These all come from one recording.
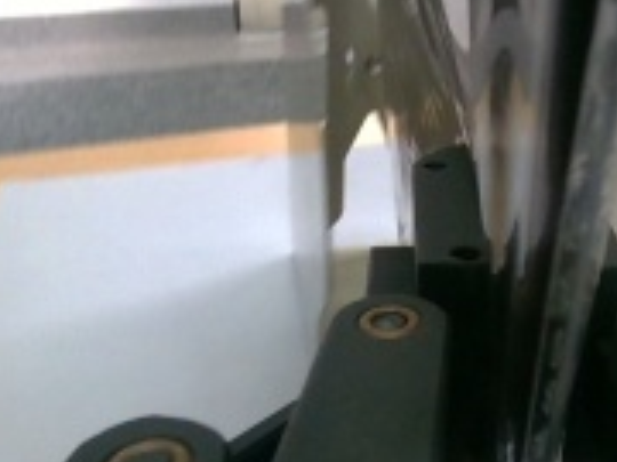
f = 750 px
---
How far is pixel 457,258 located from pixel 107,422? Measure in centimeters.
22.4 cm

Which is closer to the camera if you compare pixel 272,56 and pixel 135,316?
pixel 135,316

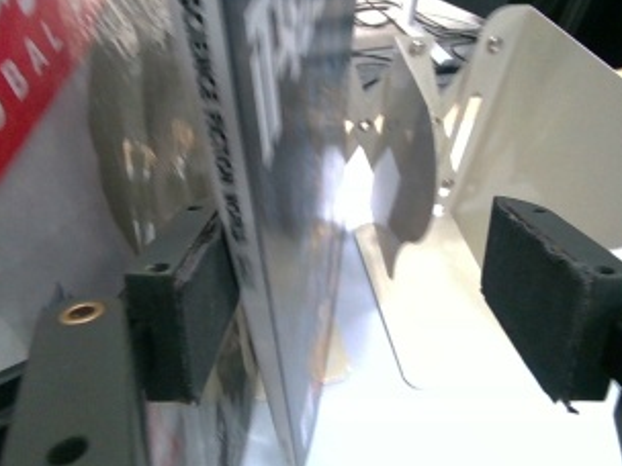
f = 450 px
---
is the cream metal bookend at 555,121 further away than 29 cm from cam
no

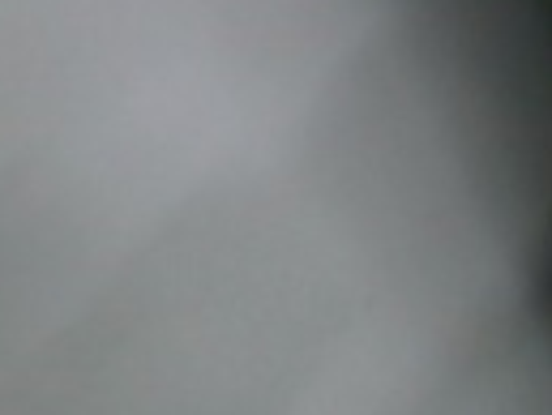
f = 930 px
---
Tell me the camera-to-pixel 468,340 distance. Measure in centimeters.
13.2 cm

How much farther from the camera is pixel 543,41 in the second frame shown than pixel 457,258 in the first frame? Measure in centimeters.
14.7 cm

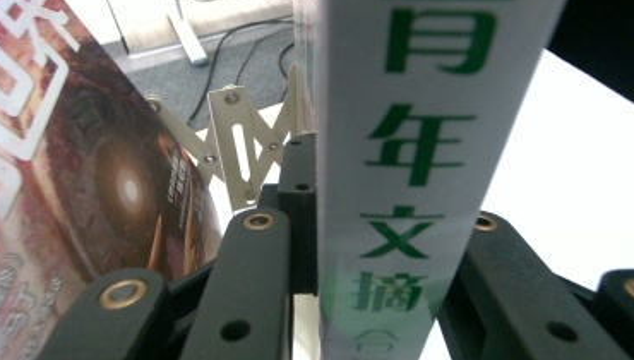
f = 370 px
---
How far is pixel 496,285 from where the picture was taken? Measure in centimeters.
6.0 cm

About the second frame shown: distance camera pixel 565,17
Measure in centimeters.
140.9 cm

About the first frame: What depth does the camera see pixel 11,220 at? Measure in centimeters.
36.4 cm

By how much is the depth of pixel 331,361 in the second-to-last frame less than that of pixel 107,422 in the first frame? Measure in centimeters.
15.4 cm

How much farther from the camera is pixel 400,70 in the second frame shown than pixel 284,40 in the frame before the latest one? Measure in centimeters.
10.4 cm

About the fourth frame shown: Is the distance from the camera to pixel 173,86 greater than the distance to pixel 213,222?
yes

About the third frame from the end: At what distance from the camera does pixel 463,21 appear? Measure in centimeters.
204.6 cm

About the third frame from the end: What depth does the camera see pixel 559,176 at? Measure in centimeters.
23.3 cm

